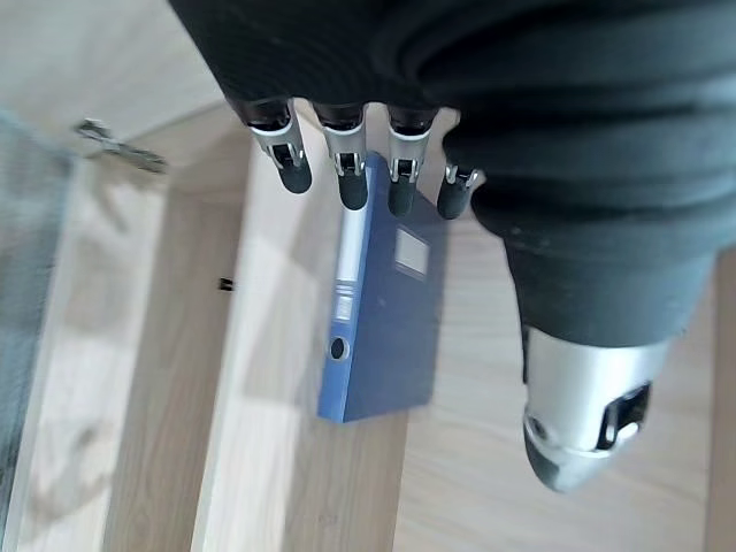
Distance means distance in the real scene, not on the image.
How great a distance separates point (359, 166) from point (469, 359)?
41.9cm

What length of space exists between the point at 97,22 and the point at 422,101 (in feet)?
1.197

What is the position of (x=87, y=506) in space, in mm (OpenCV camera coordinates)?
(-415, 304, 517)

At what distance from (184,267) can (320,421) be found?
39.5 centimetres

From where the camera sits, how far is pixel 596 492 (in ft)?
1.429

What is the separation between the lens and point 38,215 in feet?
1.652

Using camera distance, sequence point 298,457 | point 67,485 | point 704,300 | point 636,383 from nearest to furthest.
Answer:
point 636,383 < point 298,457 < point 704,300 < point 67,485

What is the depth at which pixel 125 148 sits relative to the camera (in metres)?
0.460

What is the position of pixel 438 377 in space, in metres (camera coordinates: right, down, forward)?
(0.096, 0.125, 0.550)

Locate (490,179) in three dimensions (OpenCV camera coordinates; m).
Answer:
(0.020, -0.020, 0.063)

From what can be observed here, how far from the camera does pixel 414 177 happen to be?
0.171 metres

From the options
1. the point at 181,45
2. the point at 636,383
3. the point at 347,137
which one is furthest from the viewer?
the point at 181,45

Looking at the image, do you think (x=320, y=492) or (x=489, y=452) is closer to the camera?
(x=320, y=492)

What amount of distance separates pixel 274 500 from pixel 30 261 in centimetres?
48.1

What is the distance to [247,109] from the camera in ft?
0.338

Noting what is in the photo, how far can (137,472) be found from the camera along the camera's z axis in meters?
0.570

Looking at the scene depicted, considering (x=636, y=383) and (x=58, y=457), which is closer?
(x=636, y=383)

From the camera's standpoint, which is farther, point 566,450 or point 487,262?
point 487,262

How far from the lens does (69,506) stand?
49.8 centimetres

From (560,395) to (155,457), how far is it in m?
0.699

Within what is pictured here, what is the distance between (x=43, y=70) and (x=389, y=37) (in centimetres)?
49.0

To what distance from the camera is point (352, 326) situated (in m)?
0.373

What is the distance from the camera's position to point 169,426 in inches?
23.85
